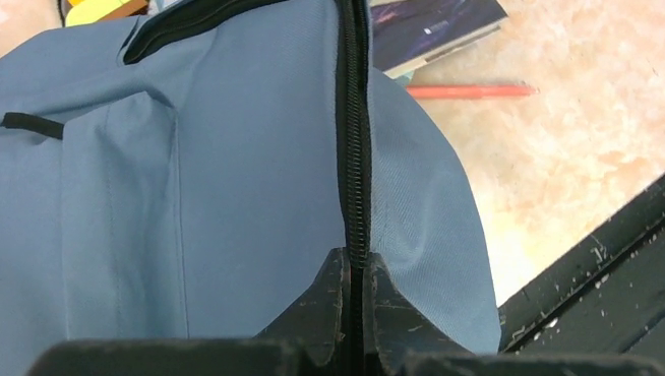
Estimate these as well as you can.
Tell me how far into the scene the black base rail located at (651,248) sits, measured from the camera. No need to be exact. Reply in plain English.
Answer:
Relative to the camera, the black base rail located at (651,248) sits at a depth of 39 cm.
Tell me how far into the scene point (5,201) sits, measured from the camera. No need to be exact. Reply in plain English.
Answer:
Relative to the camera, point (5,201) sits at a depth of 28 cm.
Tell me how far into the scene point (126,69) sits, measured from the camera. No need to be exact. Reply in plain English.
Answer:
Relative to the camera, point (126,69) sits at a depth of 28 cm.
